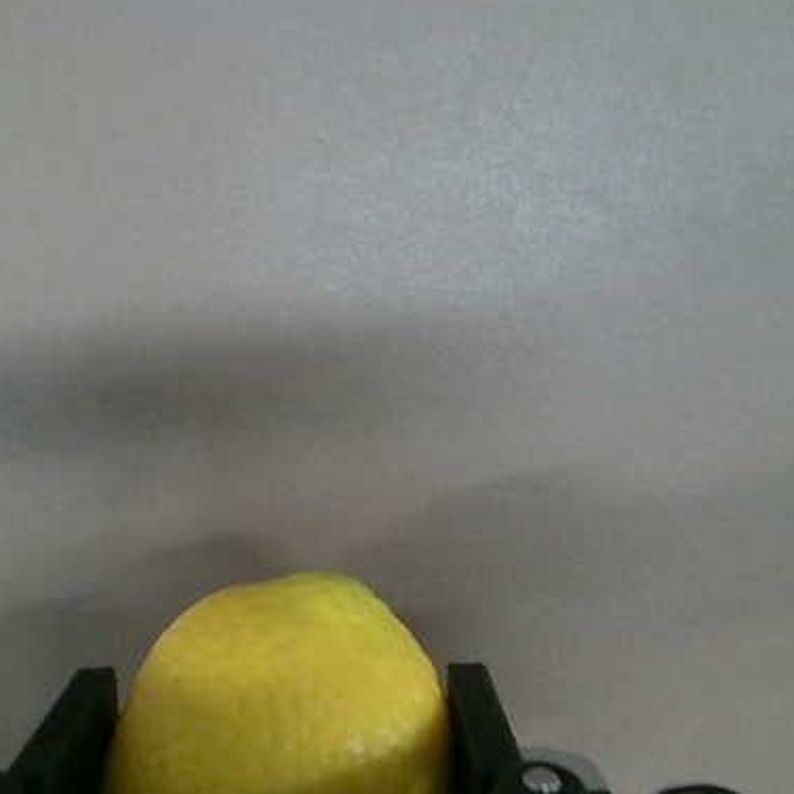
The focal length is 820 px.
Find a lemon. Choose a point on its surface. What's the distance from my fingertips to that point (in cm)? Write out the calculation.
Where the fingertips would meet: at (281, 696), depth ≈ 16.4 cm
Lemon: at (281, 755), depth ≈ 12.0 cm
Ahead = object depth − fingertip depth = 12.0 − 16.4 = -4.4 cm
Right of the fingertips ≈ 0.3 cm
Down from the fingertips ≈ -0.7 cm
Total distance = √(ahead² + right² + down²) = √((-4.4)² + 0.3² + (-0.7)²) = 4.5 cm
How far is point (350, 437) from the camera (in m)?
0.200
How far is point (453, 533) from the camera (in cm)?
20.2
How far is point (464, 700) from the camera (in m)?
0.138
